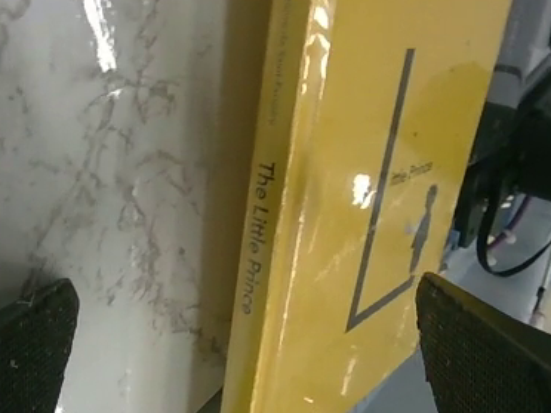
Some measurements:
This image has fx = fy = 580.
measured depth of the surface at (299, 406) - 21.7 centimeters
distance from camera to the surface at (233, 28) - 16.9 centimeters
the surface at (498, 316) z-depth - 11.7 centimeters
